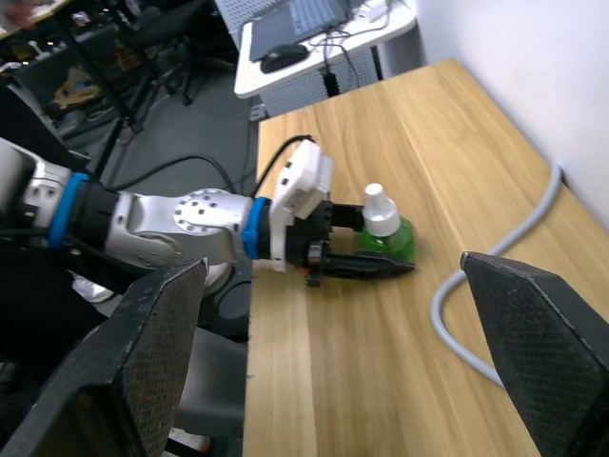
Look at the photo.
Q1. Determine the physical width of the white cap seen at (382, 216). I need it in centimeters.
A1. 2.6 cm.

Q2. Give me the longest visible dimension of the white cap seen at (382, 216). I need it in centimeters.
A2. 4.4 cm.

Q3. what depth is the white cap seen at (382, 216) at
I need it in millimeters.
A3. 294 mm.

